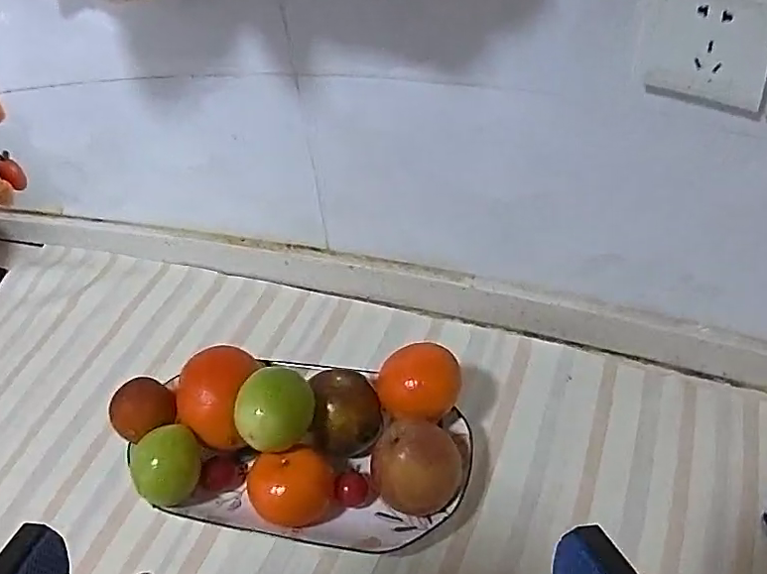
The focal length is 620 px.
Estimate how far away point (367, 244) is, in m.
0.578
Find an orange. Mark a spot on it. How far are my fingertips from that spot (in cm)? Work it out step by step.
Where the fingertips would meet: at (314, 528), depth ≈ 12.9 cm
Orange: at (420, 380), depth ≈ 44.4 cm
Forward = object depth - fingertip depth = 44.4 - 12.9 = 31.5 cm
Right of the fingertips ≈ 8.0 cm
Down from the fingertips ≈ -2.1 cm
Total distance = √(forward² + right² + down²) = √(31.5² + 8.0² + (-2.1)²) = 32.6 cm
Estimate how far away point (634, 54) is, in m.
0.330
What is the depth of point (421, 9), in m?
0.376
